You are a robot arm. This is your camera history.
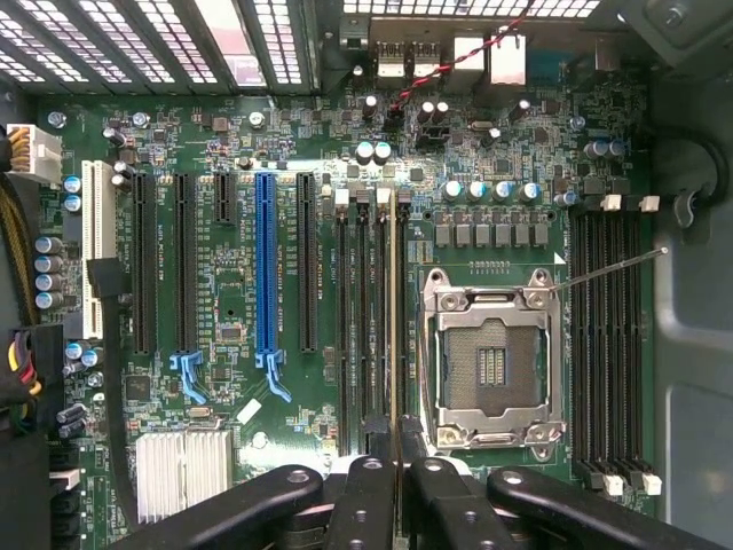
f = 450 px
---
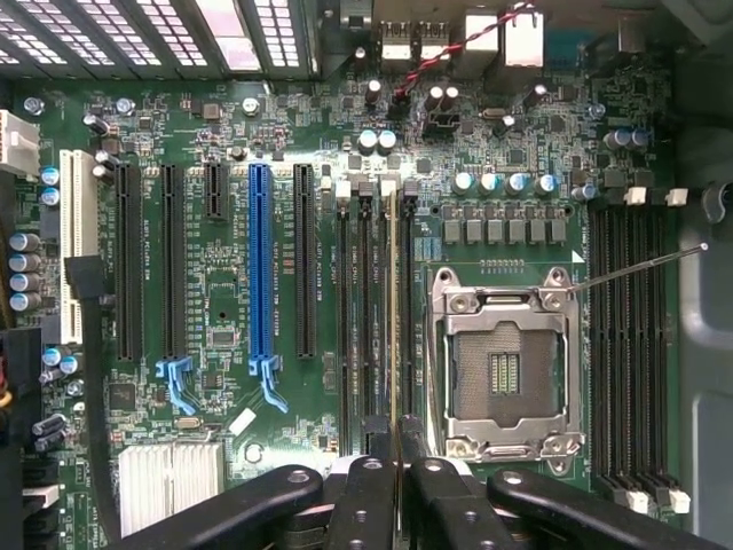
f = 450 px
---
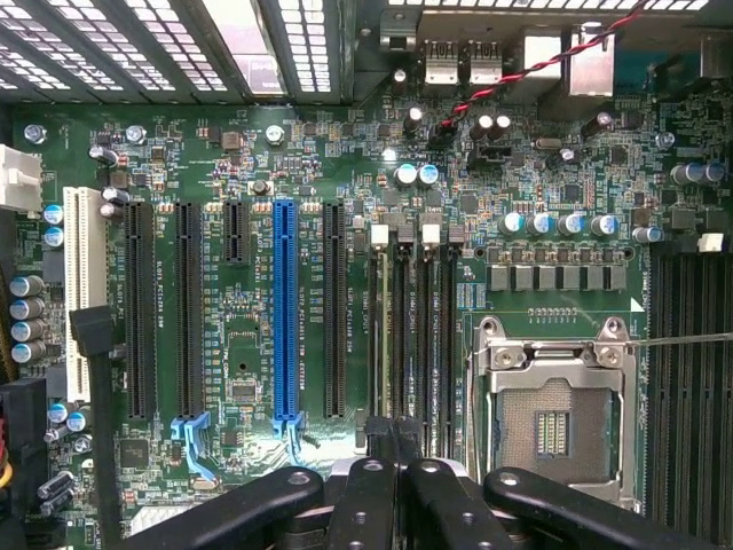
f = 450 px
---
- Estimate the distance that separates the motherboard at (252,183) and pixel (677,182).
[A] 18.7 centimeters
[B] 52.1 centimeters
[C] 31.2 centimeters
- A
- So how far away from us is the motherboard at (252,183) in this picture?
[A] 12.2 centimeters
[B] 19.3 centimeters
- B
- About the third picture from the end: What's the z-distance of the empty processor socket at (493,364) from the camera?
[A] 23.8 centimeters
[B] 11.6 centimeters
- A
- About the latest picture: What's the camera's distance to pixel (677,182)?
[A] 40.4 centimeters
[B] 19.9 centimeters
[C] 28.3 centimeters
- B
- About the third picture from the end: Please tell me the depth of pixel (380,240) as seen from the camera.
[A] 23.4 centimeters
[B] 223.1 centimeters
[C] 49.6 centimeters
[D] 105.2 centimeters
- A
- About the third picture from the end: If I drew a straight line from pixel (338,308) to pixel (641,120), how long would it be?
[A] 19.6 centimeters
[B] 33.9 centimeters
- A
